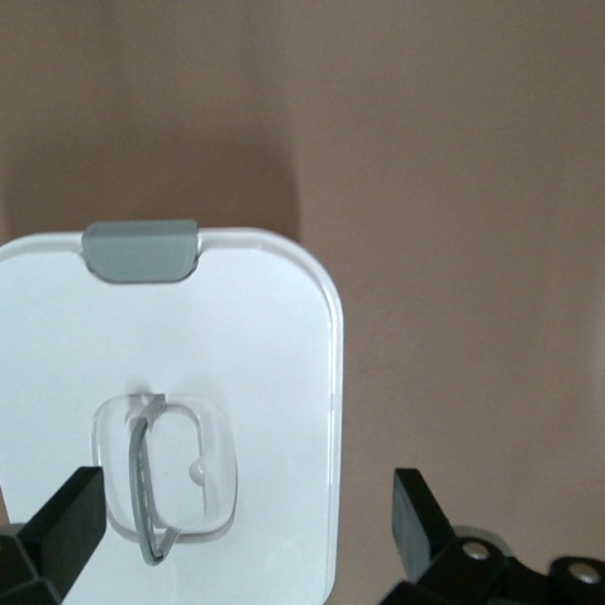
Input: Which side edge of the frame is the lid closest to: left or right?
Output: left
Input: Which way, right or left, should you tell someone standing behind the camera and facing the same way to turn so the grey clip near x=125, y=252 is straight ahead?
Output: left
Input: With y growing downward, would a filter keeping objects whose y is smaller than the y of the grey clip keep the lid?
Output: no
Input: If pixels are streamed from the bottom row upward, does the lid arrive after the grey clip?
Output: no
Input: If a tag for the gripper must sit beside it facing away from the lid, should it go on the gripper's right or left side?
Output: right
